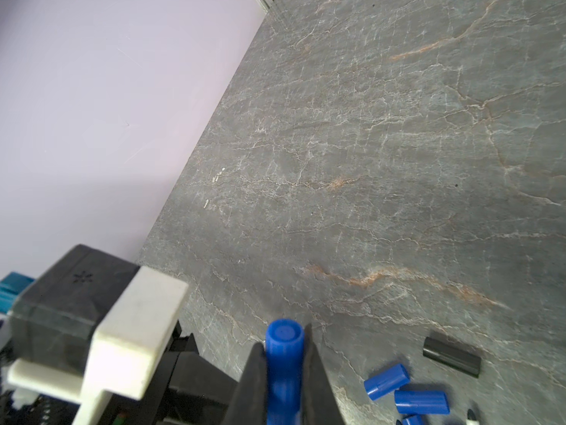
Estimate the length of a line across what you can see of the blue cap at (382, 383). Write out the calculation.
Actual size ~ 3.5 cm
Edges: (366, 392), (406, 371)
Apparent size = sqrt((406 - 366)**2 + (392 - 371)**2) = 45 px
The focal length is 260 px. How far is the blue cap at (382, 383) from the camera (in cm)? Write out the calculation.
Depth = focal length * actual size / apparent size = 260 * 3.5 / 45 = 20.2 cm
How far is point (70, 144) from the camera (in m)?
0.498
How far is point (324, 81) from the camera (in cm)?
39.3
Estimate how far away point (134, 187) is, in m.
0.582
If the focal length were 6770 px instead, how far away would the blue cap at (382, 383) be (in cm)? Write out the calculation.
Depth = focal length * actual size / apparent size = 6770 * 3.5 / 45 = 526.6 cm
